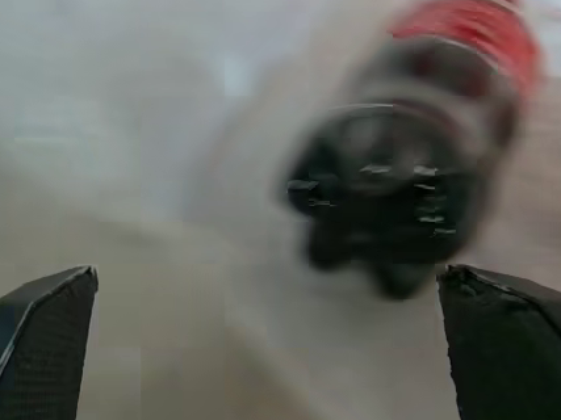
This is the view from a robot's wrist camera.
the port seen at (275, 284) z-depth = Not in view.
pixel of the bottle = (407, 177)
